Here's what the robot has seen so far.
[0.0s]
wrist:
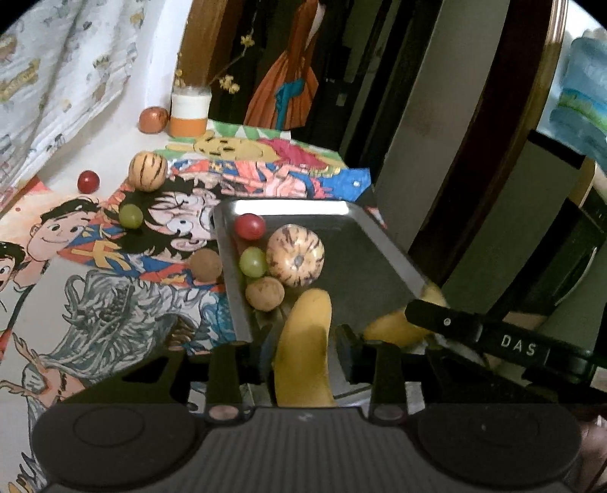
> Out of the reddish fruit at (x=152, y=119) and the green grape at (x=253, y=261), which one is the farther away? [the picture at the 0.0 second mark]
The reddish fruit
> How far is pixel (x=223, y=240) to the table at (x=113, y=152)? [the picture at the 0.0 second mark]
33.1 cm
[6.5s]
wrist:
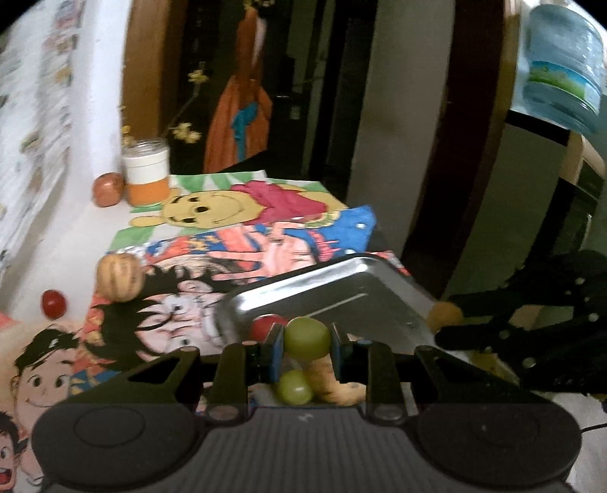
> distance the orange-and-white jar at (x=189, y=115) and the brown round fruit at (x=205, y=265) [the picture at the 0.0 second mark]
40.9 cm
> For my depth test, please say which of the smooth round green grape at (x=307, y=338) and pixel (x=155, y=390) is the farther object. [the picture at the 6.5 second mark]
The smooth round green grape at (x=307, y=338)
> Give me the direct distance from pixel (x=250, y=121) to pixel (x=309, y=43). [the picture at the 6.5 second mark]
149.3 cm
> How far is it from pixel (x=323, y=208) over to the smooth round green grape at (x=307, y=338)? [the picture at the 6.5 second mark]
35.7 cm
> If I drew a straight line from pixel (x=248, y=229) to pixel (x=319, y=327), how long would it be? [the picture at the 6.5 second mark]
23.0 cm
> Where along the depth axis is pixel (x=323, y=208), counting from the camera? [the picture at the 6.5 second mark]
47.8 cm
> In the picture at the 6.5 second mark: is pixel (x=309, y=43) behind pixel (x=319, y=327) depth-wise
Yes
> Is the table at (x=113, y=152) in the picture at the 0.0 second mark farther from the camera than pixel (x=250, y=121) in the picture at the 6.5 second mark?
No
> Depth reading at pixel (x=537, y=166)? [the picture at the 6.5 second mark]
49.6 cm
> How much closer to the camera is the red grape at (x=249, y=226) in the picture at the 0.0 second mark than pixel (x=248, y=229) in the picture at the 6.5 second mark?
7.9 cm
